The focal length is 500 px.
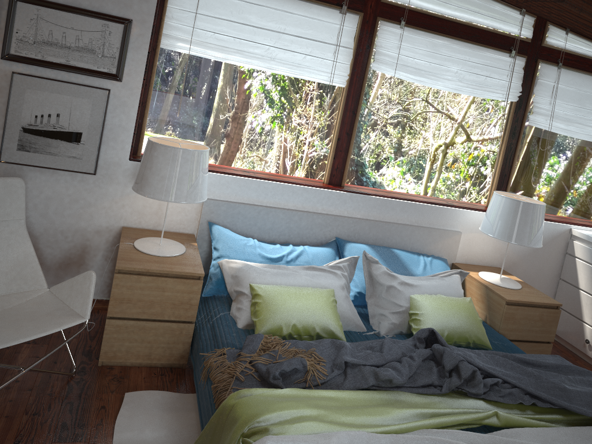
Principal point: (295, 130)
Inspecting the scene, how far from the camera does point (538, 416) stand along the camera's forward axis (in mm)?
2125

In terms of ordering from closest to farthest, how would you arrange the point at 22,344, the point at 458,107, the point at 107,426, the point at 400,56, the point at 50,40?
the point at 107,426 < the point at 22,344 < the point at 50,40 < the point at 400,56 < the point at 458,107

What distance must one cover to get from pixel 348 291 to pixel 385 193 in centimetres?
90

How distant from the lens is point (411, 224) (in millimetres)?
3556

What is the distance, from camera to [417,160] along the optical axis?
366 cm

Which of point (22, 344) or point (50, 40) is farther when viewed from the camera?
point (50, 40)

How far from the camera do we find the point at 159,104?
3.11 metres

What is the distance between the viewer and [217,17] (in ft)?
10.2

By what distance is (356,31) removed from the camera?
3393mm

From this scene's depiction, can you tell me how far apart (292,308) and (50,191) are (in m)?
1.53

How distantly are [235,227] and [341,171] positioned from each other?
0.84 meters

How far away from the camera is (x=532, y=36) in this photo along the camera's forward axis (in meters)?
3.79

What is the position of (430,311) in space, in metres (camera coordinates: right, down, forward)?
(0.74, 0.99, 2.76)

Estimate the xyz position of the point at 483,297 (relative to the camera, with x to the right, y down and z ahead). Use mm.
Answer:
(1219, 1088, 3288)

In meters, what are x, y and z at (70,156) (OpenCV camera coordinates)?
(-1.27, 0.15, 2.85)

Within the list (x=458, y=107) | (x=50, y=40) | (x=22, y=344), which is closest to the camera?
(x=22, y=344)

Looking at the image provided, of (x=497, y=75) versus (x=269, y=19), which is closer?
(x=269, y=19)

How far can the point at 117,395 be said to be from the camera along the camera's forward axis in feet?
7.47

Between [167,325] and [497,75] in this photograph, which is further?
[497,75]

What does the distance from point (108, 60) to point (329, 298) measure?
5.84ft

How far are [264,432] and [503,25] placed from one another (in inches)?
123

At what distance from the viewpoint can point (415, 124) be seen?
362 centimetres

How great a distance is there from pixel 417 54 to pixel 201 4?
1.51 meters
